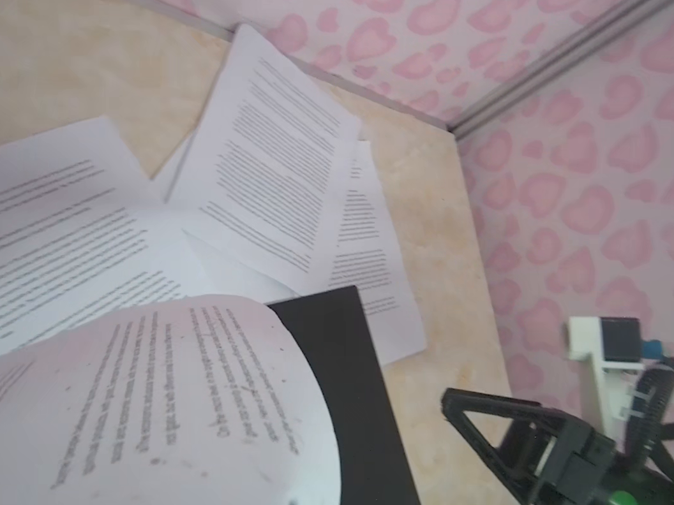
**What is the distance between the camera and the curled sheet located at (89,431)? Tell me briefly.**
10.2 cm, roughly.

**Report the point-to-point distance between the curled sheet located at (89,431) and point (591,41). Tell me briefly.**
My estimate is 83.1 cm.

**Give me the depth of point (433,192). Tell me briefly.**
74.9 cm, roughly.

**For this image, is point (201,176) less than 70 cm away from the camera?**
yes

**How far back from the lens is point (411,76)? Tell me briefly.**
I'd say 74.2 cm.

